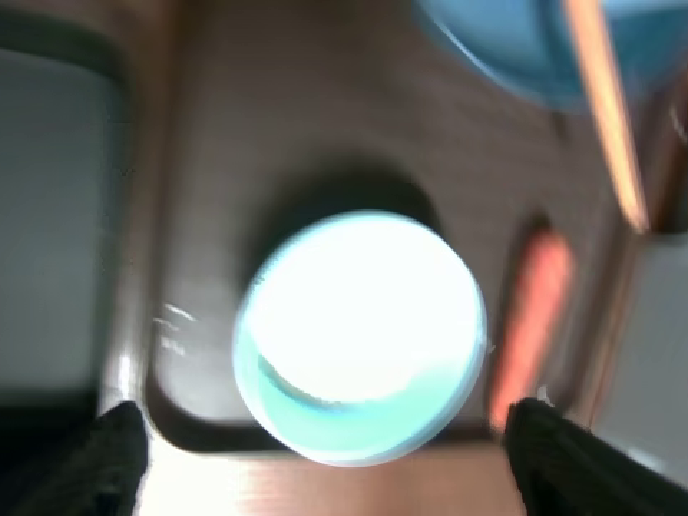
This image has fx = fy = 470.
Is the carrot located at a straight-line distance of at most 40 centimetres from the gripper's fingertips?
yes
The blue plate near (x=506, y=33) moves left: farther from gripper?
no
In the camera frame, which vertical direction should the end effector take to avoid the blue plate near (x=506, y=33): down or up?
down
